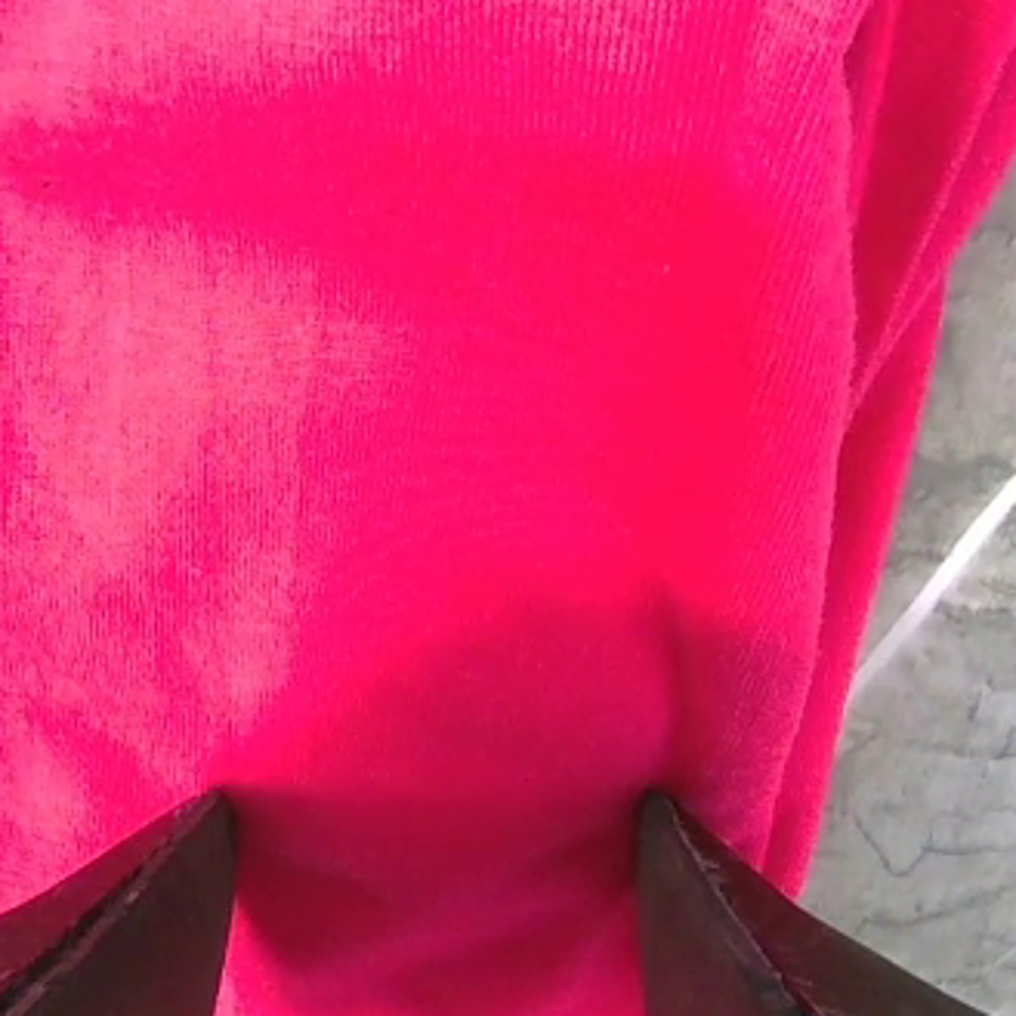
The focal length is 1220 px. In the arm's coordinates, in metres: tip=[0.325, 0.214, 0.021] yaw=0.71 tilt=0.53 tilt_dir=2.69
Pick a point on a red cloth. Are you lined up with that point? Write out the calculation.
Red cloth: pixel (54, 390)
Going straight down, the gripper lands at: (428, 830)
Error right in the picture ≈ -0.039 m
Error up in the picture ≈ 0.053 m
Picture right, in the arm's axes = (cos(yaw), sin(yaw)) = (cos(0.71), sin(0.71)) = (0.758, 0.652)
Picture up, in the arm's axes = (-sin(yaw), cos(yaw)) = (-0.652, 0.758)
Move = error right * picture right + error up * picture up = -0.039 * (0.758, 0.652) + 0.053 * (-0.652, 0.758) = (-0.064, 0.015) m
Goal = tip + move = (0.325, 0.214) + (-0.064, 0.015) = (0.261, 0.229) m
Distance to move = sqrt((-0.064)^2 + 0.015^2) = 0.066 m
Lined up (within 0.02 m)? 0.066 >= 0.02, so no
